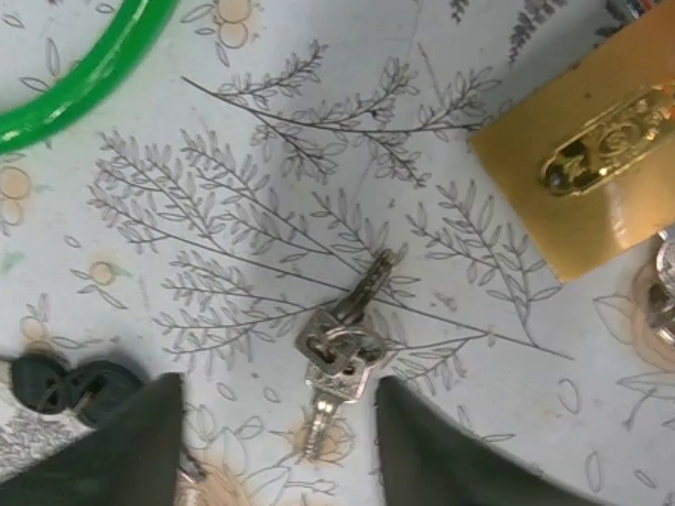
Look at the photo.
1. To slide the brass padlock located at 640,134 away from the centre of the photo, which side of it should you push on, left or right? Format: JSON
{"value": "left"}
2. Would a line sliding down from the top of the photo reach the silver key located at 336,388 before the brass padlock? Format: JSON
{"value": "no"}
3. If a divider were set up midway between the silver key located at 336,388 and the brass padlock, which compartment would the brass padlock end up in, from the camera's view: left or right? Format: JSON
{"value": "right"}
